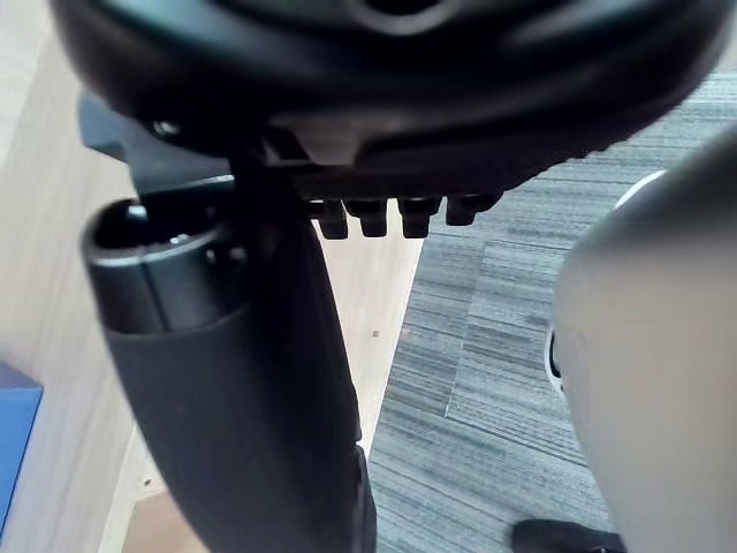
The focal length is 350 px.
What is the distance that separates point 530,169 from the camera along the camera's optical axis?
0.213 ft

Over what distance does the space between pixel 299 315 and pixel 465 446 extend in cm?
59.2

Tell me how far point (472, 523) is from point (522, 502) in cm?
8.5

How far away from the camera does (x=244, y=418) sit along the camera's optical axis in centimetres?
5.6

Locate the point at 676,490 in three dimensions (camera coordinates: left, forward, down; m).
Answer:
(-0.098, 0.112, 0.068)

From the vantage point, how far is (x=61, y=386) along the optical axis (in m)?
0.264

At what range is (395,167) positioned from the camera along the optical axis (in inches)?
2.42

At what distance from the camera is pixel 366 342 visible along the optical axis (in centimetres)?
59.9

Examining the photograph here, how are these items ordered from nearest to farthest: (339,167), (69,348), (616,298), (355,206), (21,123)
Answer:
(339,167) → (355,206) → (616,298) → (69,348) → (21,123)

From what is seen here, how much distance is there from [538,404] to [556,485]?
0.372 ft

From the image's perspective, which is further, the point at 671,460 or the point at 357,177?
the point at 671,460

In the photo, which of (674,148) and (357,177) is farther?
(674,148)

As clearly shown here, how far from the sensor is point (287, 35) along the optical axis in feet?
0.126

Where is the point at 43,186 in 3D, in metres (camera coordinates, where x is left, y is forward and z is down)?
(0.329, 0.336, -0.094)

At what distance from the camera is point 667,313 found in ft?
0.355

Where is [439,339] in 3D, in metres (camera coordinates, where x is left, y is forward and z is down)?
(-0.112, 0.617, 0.103)

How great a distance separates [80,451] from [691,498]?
0.343m

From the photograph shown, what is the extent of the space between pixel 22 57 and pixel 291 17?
21.92 inches

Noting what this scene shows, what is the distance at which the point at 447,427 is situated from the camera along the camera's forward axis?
58.3 cm

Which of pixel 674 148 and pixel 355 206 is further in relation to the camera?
pixel 674 148

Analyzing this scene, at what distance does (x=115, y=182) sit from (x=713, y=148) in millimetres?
371

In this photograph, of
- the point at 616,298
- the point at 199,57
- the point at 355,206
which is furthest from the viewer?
the point at 616,298

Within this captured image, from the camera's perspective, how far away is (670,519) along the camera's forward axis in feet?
0.380
